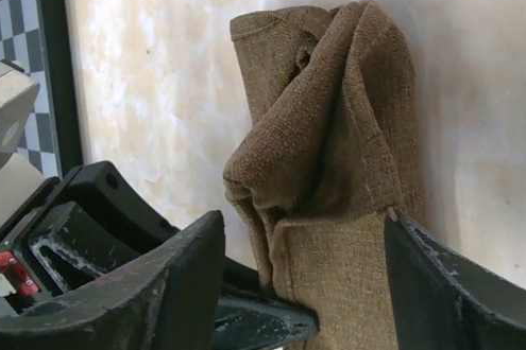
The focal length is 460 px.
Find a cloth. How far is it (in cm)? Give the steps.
Pixel: (324, 163)
Edge pixels: (241, 214), (422, 201)
Apparent size = √((422 − 241)² + (214 − 201)²) = 181 px
Actual size ≈ 7.0 cm
Depth = focal length × actual size / apparent size = 460 × 7.0 / 181 = 17.8 cm
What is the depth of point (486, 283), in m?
0.088
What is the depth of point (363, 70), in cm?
15.8
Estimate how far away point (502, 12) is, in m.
0.151
